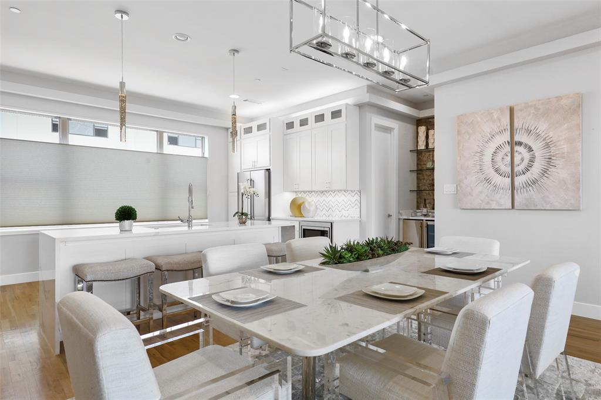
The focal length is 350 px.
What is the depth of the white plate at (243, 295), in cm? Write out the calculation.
Endpoints: (220, 298), (269, 292)
True size ≈ 19.4 cm
Size in pixels = sqrt((269 - 220)^2 + (298 - 292)^2) = 49 px
Depth = focal length * true size / size in pixels = 350 * 19.4 / 49 = 138.6 cm
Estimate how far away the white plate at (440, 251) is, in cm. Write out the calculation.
Endpoints: (424, 250), (457, 252)
True size ≈ 23.5 cm
Size in pixels = sqrt((457 - 424)^2 + (252 - 250)^2) = 33 px
Depth = focal length * true size / size in pixels = 350 * 23.5 / 33 = 249.2 cm
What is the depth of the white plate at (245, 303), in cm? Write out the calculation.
Endpoints: (212, 298), (275, 297)
True size ≈ 24.3 cm
Size in pixels = sqrt((275 - 212)^2 + (298 - 297)^2) = 63 px
Depth = focal length * true size / size in pixels = 350 * 24.3 / 63 = 135.0 cm
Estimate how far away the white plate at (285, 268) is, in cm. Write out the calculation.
Endpoints: (261, 267), (304, 267)
True size ≈ 23.7 cm
Size in pixels = 304 - 261 = 43 px
Depth = focal length * true size / size in pixels = 350 * 23.7 / 43 = 192.9 cm
